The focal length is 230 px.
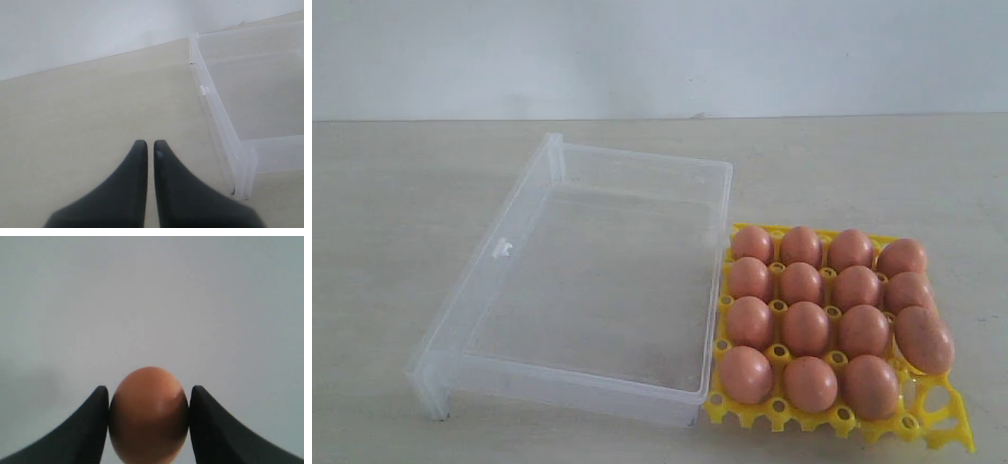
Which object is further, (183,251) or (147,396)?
(183,251)

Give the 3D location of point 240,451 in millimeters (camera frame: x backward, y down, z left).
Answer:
(-67, 31, -25)

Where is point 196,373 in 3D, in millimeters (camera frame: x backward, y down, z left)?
(-432, 61, -83)

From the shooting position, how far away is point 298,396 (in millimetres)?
476

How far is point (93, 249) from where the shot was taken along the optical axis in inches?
14.15

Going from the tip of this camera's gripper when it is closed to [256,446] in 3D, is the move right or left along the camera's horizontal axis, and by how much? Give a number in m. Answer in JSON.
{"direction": "right", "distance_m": 0.032}

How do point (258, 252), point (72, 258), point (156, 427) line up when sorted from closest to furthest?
point (156, 427) < point (72, 258) < point (258, 252)

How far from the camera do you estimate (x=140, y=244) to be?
377 mm

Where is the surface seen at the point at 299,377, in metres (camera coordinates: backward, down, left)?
(-0.472, 0.074, -0.295)

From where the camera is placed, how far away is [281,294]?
447 millimetres

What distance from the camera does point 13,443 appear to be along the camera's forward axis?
397 millimetres

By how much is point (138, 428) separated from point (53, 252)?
13.04 inches

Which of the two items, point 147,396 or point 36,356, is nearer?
point 147,396

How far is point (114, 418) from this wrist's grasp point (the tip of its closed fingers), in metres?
0.02

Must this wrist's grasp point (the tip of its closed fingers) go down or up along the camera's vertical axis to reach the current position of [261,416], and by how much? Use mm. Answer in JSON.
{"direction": "down", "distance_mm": 120}

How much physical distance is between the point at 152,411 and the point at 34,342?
32.5cm

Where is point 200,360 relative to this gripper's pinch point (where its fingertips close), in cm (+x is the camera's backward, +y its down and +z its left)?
(-31.1, 0.5, -9.0)

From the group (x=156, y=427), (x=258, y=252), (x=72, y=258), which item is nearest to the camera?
(x=156, y=427)

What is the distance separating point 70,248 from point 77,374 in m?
0.20

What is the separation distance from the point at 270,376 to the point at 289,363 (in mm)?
47

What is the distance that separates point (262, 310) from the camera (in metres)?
0.44

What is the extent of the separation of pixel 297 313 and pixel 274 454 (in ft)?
1.55

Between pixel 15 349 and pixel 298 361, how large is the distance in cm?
51.3

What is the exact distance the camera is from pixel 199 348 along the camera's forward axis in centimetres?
42.8

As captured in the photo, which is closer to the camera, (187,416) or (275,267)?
(187,416)

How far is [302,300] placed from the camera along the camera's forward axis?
456 mm

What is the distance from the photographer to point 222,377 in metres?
0.44
